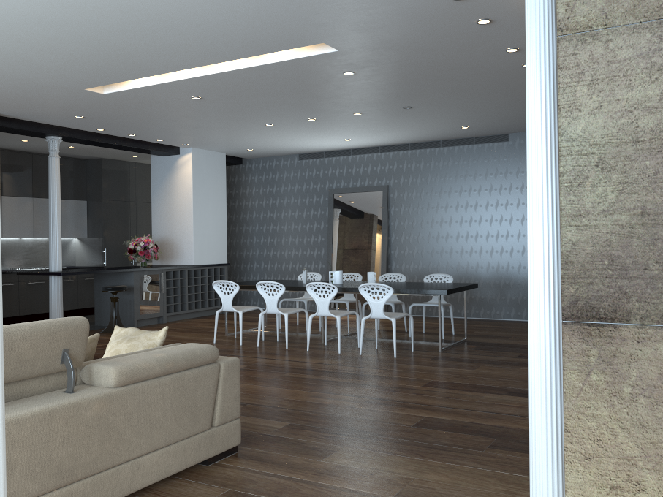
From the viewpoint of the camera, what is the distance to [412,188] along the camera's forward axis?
442 inches

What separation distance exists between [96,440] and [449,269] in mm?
8461

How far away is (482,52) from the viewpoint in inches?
232

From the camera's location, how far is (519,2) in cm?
465

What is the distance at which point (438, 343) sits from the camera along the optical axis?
8112mm

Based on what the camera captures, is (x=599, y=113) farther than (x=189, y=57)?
No

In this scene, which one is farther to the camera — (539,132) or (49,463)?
(539,132)

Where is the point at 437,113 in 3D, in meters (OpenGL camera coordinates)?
(1.42, 1.81, -8.67)

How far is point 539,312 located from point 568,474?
968 mm

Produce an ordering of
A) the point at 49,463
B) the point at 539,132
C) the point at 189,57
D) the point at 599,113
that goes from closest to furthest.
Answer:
the point at 599,113 → the point at 49,463 → the point at 539,132 → the point at 189,57

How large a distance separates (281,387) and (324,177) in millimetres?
6747

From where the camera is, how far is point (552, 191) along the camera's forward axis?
309cm

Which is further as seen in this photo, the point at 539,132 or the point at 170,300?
the point at 170,300

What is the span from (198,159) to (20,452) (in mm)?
9106

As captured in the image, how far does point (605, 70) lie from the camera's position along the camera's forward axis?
7.24 feet

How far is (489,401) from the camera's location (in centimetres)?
521

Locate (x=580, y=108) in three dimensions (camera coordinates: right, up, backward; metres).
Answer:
(0.86, 0.49, -2.25)

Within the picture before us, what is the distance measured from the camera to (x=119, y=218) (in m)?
12.8

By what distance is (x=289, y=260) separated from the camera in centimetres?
1249

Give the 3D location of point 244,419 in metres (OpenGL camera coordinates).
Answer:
(-0.64, -1.26, -4.80)

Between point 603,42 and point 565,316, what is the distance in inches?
37.4

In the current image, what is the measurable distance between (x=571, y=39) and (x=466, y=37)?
3.35 meters

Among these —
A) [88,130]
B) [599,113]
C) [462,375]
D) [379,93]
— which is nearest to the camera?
[599,113]
